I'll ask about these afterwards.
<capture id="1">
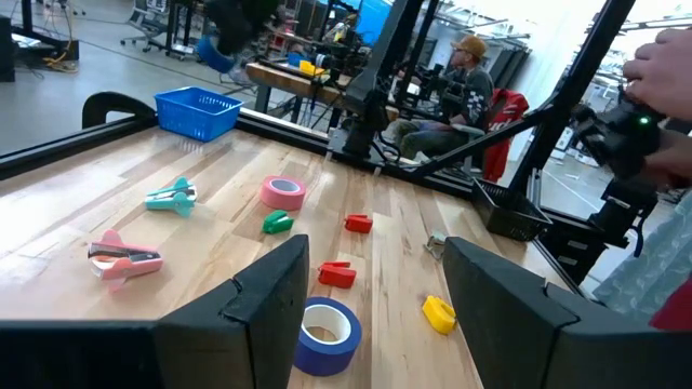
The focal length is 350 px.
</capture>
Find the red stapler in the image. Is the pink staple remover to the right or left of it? left
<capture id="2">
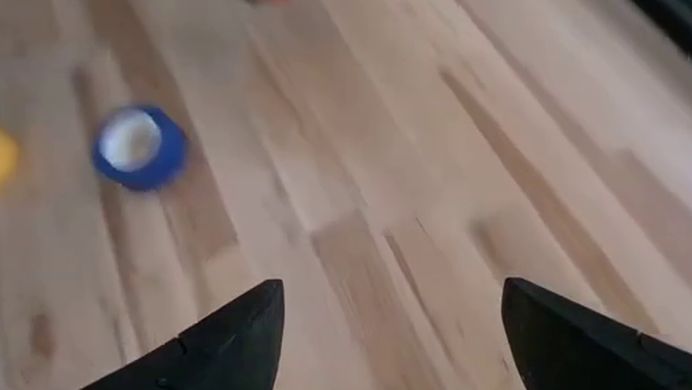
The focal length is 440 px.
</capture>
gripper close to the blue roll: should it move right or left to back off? right
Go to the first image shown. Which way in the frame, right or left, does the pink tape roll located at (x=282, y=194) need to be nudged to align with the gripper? right
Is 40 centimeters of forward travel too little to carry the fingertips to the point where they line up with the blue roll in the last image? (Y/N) N
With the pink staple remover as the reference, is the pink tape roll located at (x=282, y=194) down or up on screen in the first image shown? up
